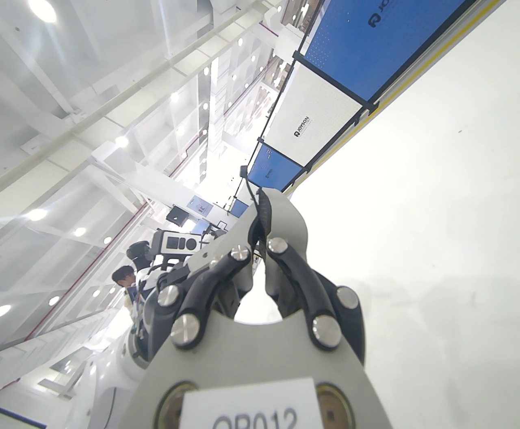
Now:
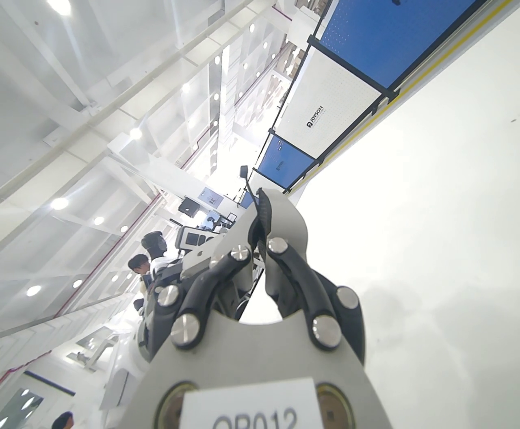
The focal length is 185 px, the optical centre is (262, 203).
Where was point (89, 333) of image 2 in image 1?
[66, 355]
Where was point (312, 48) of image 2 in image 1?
[297, 62]
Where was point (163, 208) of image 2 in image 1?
[150, 217]
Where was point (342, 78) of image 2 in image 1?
[326, 90]
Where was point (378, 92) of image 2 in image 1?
[359, 105]
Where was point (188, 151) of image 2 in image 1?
[176, 159]
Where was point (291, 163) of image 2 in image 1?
[280, 171]
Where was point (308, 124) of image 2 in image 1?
[296, 133]
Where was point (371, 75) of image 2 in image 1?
[353, 89]
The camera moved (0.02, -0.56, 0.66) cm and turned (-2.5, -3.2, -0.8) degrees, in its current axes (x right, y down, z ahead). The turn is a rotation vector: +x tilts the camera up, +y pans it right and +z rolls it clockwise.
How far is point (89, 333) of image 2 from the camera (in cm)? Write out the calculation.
Match in image 1: (66, 355)
Lens distortion: too large to triangulate
Depth by eye ≈ 455.0 cm
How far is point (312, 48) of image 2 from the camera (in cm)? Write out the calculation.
Match in image 1: (297, 62)
Lens distortion: small
Without the rotation = (297, 62) rotated by (2.5, 3.2, 0.8) degrees = (311, 47)
Disparity in x = 311 - 312 = -1 px, too small to triangulate
Depth by eye ≈ 198.5 cm
